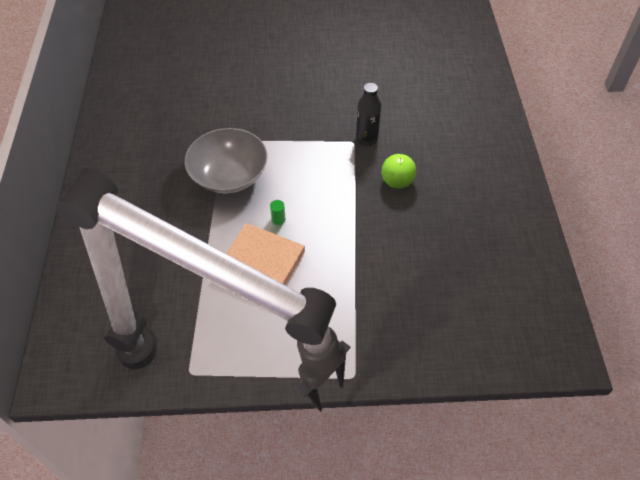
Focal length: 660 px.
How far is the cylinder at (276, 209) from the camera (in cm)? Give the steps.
Actual size ~ 5.3 cm
Edge pixels: (276, 200), (278, 224)
Size in pixels = sqrt((278 - 276)**2 + (224 - 200)**2) = 24 px
Depth = focal length * actual size / size in pixels = 660 * 5.3 / 24 = 145.8 cm
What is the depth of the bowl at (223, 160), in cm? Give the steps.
Actual size ~ 18.2 cm
Edge pixels: (185, 160), (266, 160)
Size in pixels = 266 - 185 = 81 px
Depth = focal length * actual size / size in pixels = 660 * 18.2 / 81 = 148.3 cm
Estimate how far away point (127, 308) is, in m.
1.087
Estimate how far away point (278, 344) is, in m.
1.270
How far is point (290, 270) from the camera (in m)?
1.341
